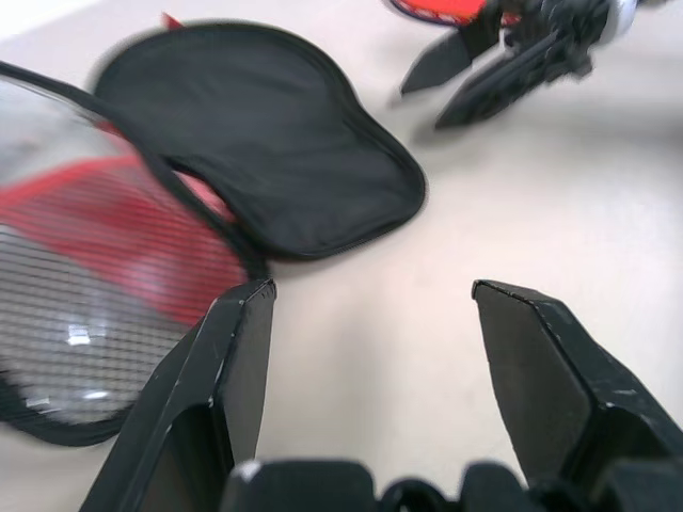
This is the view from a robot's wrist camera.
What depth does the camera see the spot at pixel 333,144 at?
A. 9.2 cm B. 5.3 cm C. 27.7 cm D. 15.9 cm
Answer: C.
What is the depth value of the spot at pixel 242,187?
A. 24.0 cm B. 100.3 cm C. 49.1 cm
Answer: A.
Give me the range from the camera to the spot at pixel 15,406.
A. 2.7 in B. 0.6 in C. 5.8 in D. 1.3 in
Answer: C.
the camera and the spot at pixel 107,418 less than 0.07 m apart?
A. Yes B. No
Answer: B.
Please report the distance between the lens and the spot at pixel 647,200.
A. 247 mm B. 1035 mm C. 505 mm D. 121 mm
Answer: A.
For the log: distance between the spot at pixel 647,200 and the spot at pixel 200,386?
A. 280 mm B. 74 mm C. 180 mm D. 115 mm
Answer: A.
